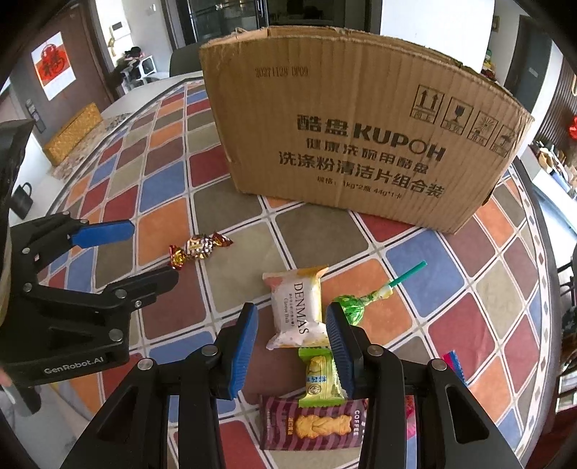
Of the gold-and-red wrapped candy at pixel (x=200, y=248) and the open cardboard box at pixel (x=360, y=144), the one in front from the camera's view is the open cardboard box.
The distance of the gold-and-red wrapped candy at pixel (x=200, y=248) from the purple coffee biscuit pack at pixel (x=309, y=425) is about 16.0cm.
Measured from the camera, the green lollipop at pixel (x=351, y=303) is 14.2cm away.
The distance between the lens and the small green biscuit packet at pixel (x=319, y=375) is 12.6cm.
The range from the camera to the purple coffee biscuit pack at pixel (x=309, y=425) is 11.3cm.
